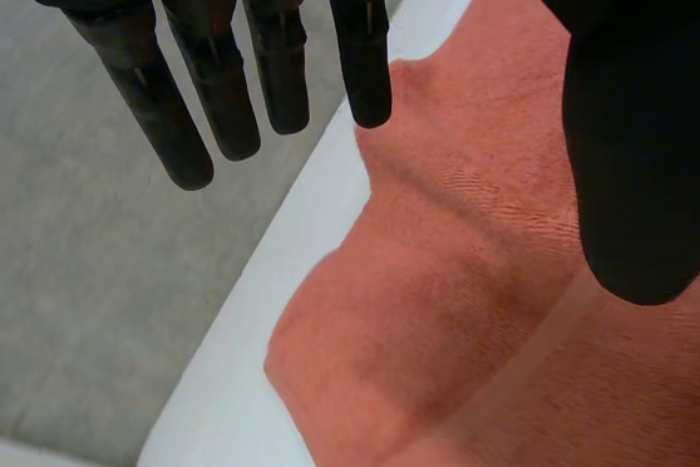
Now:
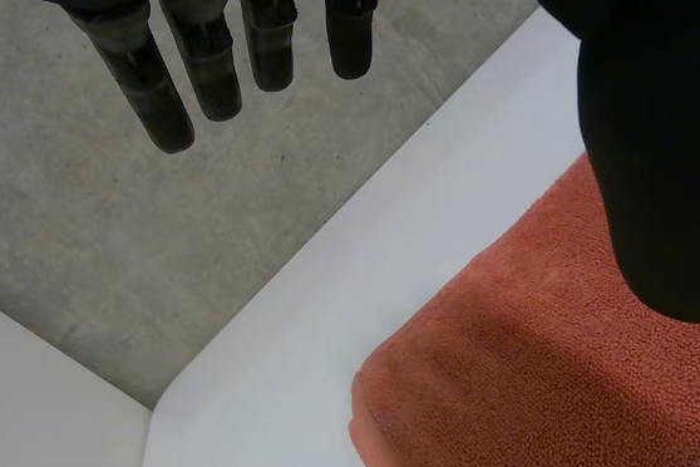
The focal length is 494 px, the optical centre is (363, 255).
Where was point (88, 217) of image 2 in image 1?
[8, 293]
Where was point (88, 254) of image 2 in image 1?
[18, 332]
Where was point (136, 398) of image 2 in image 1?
[112, 466]
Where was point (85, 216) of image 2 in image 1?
[5, 293]
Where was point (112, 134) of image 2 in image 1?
[12, 199]
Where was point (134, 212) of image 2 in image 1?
[59, 275]
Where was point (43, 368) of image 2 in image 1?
out of view
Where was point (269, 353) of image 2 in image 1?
[242, 377]
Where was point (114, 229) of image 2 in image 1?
[41, 298]
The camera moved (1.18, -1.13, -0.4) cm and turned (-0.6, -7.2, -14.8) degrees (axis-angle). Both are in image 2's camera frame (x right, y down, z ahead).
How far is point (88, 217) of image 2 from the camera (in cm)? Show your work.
Match in image 1: (8, 293)
Lens distortion: small
Corrected for the turn = (8, 293) rotated by (0.6, 7.2, 14.8) degrees = (97, 208)
Parallax in x = 97 − 88 = 9 px, too small to triangulate
Depth ≈ 57.5 cm
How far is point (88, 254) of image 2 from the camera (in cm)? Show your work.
Match in image 1: (18, 332)
Lens distortion: small
Corrected for the turn = (18, 332) rotated by (0.6, 7.2, 14.8) degrees = (96, 245)
Parallax in y = 245 − 254 = -9 px, too small to triangulate
Depth ≈ 58.5 cm
